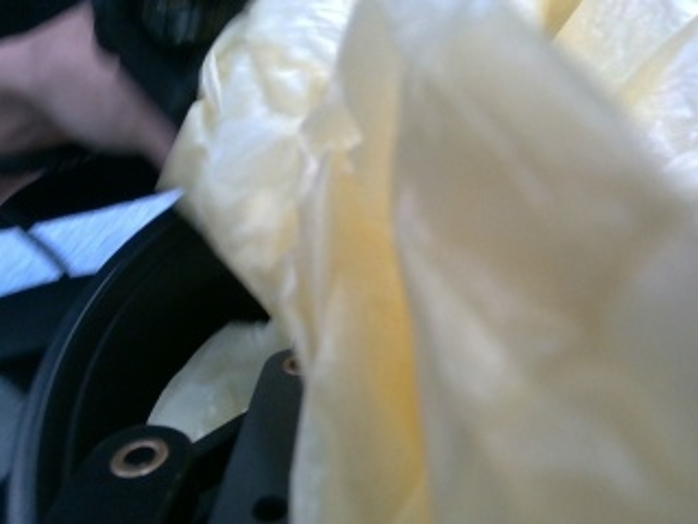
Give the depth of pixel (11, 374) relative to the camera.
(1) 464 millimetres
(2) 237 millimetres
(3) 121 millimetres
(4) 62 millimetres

(1) 464 millimetres

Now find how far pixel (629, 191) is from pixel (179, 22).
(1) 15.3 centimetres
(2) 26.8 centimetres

(1) 15.3 centimetres

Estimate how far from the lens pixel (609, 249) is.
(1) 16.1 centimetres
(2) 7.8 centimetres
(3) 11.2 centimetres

(1) 16.1 centimetres

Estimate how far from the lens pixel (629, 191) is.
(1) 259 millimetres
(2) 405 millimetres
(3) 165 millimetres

(3) 165 millimetres

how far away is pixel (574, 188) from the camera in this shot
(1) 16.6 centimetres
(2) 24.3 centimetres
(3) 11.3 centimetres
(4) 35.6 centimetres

(1) 16.6 centimetres

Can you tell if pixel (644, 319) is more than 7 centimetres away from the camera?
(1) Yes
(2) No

(1) Yes

